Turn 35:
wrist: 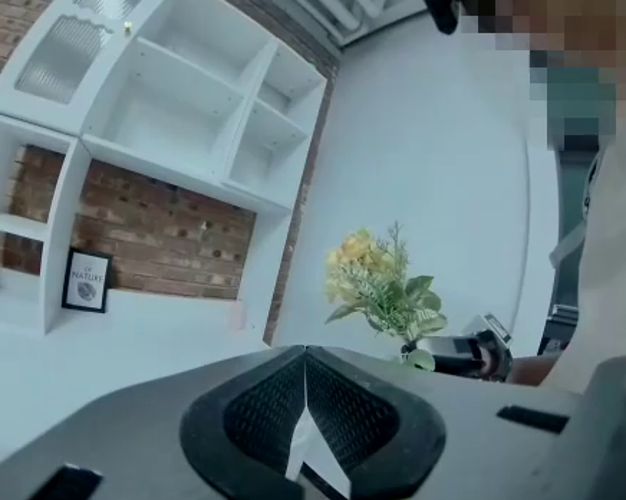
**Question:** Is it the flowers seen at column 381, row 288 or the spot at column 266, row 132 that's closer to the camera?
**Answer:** The flowers seen at column 381, row 288.

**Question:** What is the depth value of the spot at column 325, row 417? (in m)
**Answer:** Approx. 0.091 metres.

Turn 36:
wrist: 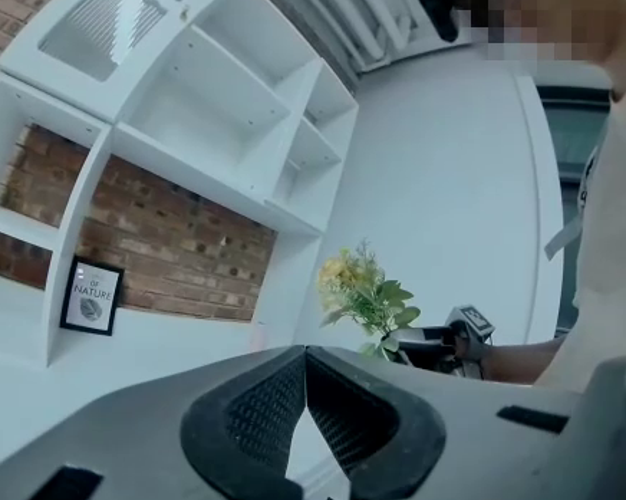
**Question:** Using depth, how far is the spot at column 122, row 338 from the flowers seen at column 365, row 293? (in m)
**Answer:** Approx. 0.678 metres.

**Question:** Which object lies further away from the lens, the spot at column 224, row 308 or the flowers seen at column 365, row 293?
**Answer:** The spot at column 224, row 308.

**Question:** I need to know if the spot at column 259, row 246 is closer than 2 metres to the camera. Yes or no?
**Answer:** Yes.

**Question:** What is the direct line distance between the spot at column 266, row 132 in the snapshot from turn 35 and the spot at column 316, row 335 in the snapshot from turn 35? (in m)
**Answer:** Approx. 0.934 metres.

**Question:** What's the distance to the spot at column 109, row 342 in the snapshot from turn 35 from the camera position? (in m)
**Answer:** Approx. 0.521 metres.

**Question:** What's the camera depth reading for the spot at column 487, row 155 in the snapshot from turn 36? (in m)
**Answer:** Approx. 0.782 metres.

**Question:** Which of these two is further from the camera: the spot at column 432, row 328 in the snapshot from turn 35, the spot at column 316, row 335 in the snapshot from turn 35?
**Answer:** The spot at column 316, row 335 in the snapshot from turn 35.

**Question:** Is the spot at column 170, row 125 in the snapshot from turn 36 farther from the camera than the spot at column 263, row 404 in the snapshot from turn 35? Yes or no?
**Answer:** Yes.

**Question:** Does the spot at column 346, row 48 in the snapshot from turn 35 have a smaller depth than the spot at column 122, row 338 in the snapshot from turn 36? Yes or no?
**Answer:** No.

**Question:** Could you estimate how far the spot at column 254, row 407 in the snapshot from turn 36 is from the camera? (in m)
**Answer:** Approx. 0.068 metres.

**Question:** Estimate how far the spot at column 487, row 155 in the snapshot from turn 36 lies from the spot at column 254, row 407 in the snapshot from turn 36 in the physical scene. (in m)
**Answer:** Approx. 1.170 metres.

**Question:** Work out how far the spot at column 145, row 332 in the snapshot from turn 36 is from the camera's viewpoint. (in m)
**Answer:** Approx. 0.538 metres.

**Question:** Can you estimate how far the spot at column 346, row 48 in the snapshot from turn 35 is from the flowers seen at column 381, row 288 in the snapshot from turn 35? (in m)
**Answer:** Approx. 1.879 metres.

